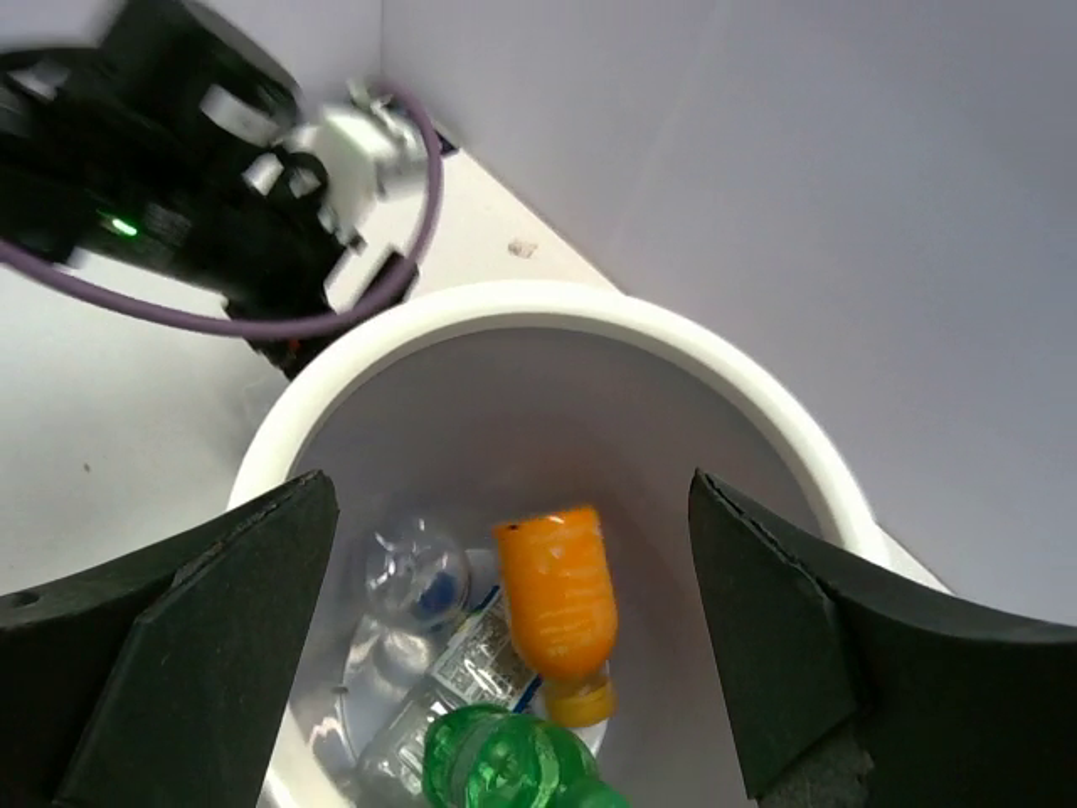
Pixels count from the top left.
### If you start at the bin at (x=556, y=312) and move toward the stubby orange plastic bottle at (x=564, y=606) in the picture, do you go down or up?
down

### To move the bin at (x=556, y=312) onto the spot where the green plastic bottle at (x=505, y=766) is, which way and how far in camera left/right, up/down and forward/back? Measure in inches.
left: 0.9, then down: 7.9, then back: 0.7

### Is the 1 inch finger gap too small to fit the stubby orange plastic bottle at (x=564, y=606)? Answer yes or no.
Yes

